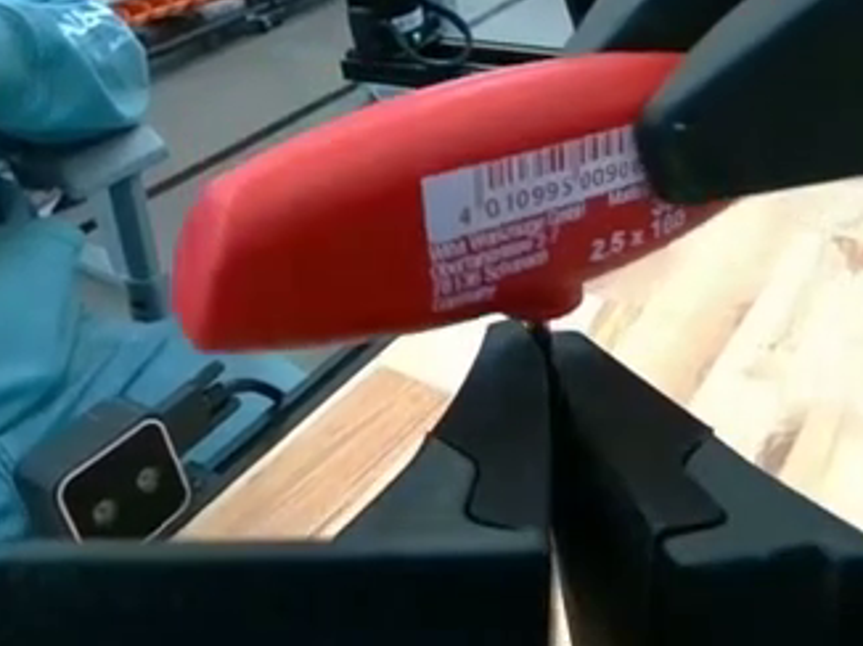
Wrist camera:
Prompt: If the red handle and the thin shaft were packed into a tray keeping their left-to-right order from the photo, which end would the thin shaft go in, left or right?
Response: right

Prompt: If I drag the thin shaft straight away from the red handle, which way does it move in the image, left or right?
Response: right

